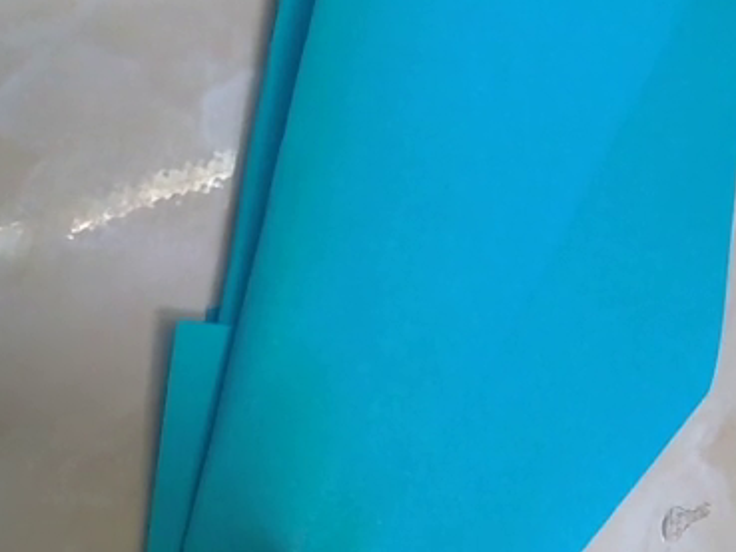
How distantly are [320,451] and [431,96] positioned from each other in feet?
0.151

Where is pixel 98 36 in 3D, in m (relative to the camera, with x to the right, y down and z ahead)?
(-0.027, -0.024, 0.077)

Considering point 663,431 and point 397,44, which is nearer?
point 397,44

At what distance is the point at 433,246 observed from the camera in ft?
0.334

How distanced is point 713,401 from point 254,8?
0.349 feet

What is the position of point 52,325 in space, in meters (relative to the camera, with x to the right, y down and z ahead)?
(-0.031, 0.005, 0.075)

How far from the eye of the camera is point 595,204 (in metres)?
0.121

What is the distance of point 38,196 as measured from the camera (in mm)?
74

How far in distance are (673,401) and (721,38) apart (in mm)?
61

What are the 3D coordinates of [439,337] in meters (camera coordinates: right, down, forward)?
(0.009, 0.008, 0.103)

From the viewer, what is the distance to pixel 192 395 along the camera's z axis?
83 mm

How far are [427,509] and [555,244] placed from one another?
0.042 metres

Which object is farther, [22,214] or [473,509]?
[473,509]

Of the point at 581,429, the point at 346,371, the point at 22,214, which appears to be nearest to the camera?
the point at 22,214

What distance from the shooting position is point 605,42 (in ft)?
0.397

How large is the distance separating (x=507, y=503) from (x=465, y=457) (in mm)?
12

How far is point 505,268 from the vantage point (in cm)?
11.0

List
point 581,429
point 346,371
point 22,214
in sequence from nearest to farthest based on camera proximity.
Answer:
1. point 22,214
2. point 346,371
3. point 581,429

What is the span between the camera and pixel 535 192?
11.3 centimetres

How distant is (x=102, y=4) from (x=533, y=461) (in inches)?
3.25

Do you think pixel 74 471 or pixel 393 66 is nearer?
pixel 74 471

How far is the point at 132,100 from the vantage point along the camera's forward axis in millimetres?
79

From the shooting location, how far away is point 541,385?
0.115 m
